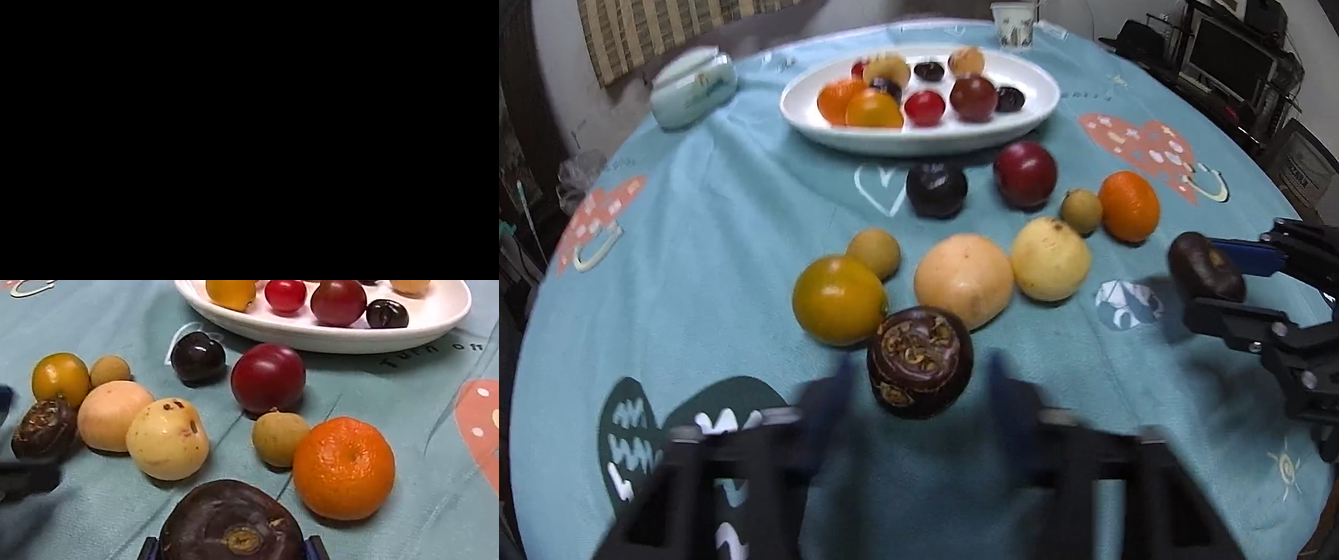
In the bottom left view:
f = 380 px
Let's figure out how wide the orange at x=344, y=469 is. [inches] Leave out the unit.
1.7

